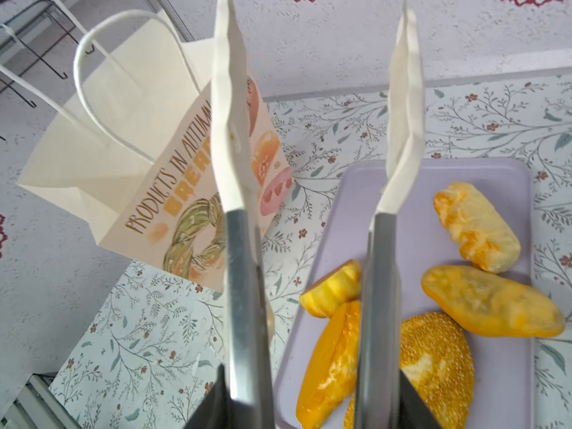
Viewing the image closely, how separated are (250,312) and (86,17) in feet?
2.565

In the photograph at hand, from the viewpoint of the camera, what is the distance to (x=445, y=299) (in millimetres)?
315

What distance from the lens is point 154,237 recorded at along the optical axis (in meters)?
0.330

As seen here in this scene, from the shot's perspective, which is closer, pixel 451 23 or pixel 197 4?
pixel 451 23

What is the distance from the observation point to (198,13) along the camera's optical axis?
723 mm

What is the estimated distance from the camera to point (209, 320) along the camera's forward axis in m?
0.510

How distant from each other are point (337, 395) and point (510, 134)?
41.0 centimetres

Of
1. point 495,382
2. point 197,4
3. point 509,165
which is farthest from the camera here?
point 197,4

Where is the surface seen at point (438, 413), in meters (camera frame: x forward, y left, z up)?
(0.253, -0.132, -0.159)

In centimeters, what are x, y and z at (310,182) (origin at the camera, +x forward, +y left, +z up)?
(56.4, -4.7, 5.6)

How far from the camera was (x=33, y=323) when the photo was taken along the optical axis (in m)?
0.643

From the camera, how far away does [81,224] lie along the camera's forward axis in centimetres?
68.9

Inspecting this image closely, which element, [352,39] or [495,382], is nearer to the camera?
[495,382]

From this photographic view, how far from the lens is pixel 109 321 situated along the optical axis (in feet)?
2.058

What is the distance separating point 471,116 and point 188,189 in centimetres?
44.3

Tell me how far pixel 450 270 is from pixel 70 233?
71.3cm

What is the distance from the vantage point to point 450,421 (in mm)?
255

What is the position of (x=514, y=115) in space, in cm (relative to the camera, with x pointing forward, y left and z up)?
(43.1, -34.7, 14.1)

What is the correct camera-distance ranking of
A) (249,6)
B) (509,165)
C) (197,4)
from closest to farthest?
(509,165)
(249,6)
(197,4)

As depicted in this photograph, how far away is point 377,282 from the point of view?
0.082 m

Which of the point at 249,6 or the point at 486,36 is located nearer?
the point at 486,36

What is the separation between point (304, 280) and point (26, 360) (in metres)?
0.581

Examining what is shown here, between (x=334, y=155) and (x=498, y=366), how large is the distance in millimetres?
393
